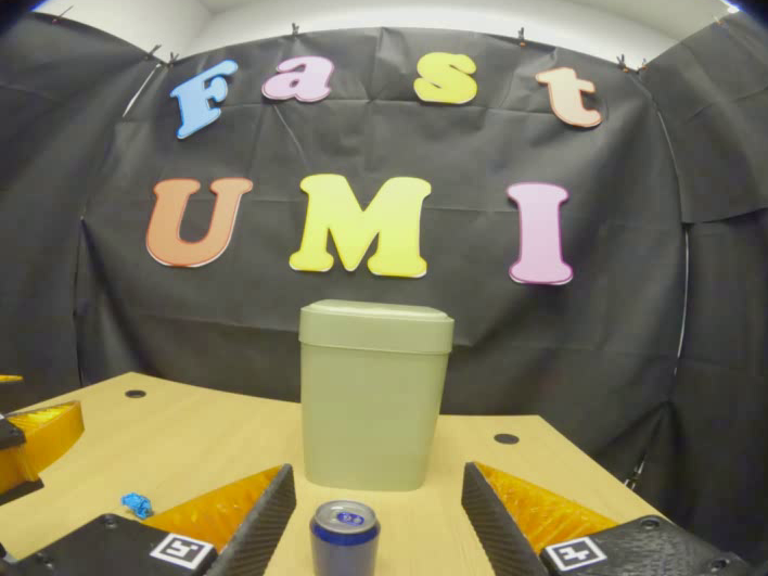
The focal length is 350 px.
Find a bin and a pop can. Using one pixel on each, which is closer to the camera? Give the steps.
Bin: pixel (374, 393), depth ≈ 43.0 cm
Pop can: pixel (344, 546), depth ≈ 21.6 cm
Comparison: 21.6 < 43.0
Closer to the camera: pop can
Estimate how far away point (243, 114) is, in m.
0.832
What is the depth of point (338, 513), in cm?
24.1
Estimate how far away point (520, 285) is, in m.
0.806
